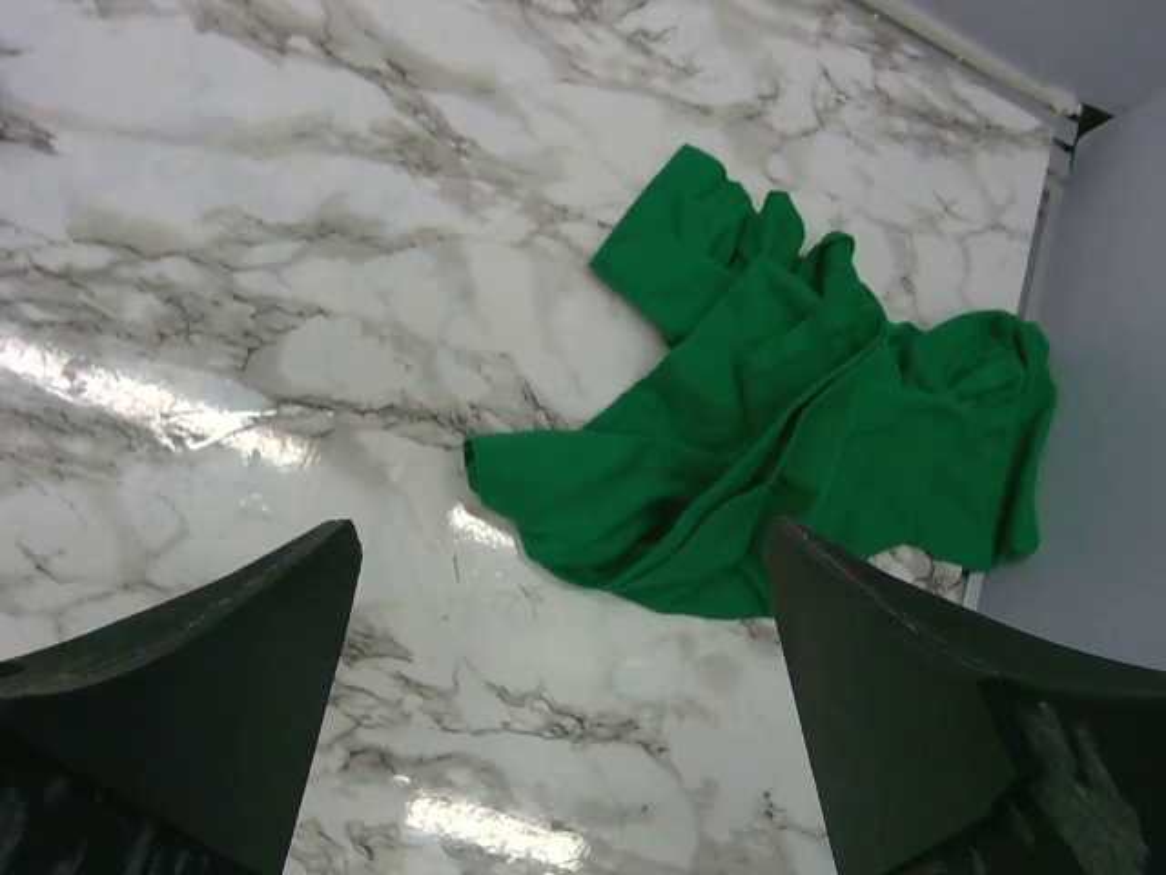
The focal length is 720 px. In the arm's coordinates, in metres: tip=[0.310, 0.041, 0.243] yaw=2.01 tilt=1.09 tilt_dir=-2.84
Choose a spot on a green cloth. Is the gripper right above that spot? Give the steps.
Green cloth: pixel (795, 405)
Spot straight below the gripper: (466, 566)
Gap right in the picture ≈ 0.145 m
Gap up in the picture ≈ 0.072 m
Picture right, in the arm's axes = (cos(yaw), sin(yaw)) = (cos(2.01), sin(2.01)) = (-0.425, 0.905)
Picture up, in the arm's axes = (-sin(yaw), cos(yaw)) = (-0.905, -0.425)
Move = gap right · picture right + gap up · picture up = 0.145 · (-0.425, 0.905) + 0.072 · (-0.905, -0.425) = (-0.127, 0.101) m
Goal = tip + move = (0.310, 0.041) + (-0.127, 0.101) = (0.183, 0.142) m
Distance to move = √((-0.127)² + 0.101²) = 0.162 m
Lined up (within 0.02 m)? 0.162 ≥ 0.02, so no
